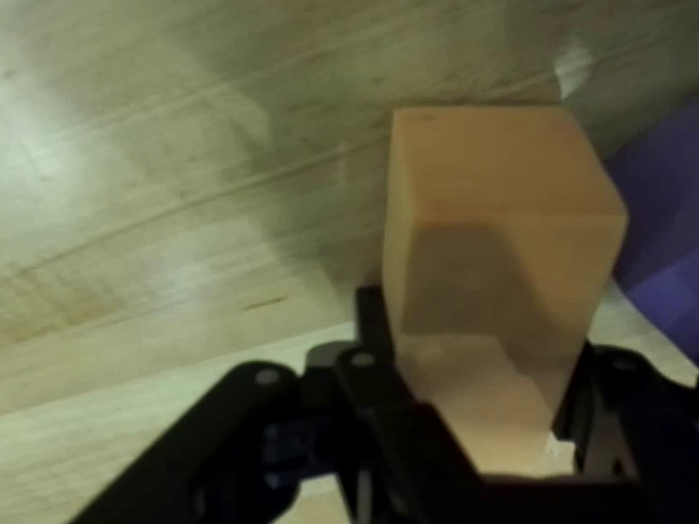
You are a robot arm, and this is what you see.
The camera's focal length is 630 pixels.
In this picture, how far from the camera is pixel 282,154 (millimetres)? Roughly 148 millimetres from the viewpoint.
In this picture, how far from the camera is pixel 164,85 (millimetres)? Roughly 139 millimetres from the viewpoint.
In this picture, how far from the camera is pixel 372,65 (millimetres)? Roughly 136 millimetres from the viewpoint.
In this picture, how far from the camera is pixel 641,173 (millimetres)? Roughly 131 millimetres from the viewpoint.
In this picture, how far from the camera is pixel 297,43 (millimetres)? Roughly 133 millimetres from the viewpoint.
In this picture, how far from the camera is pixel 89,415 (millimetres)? Roughly 205 millimetres from the viewpoint.
